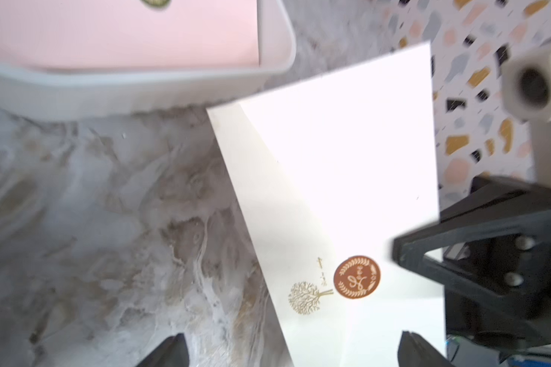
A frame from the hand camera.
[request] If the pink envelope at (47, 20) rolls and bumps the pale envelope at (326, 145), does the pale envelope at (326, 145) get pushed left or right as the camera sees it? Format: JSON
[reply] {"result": "right"}
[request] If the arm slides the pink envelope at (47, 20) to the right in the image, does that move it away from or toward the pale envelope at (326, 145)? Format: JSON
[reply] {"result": "toward"}
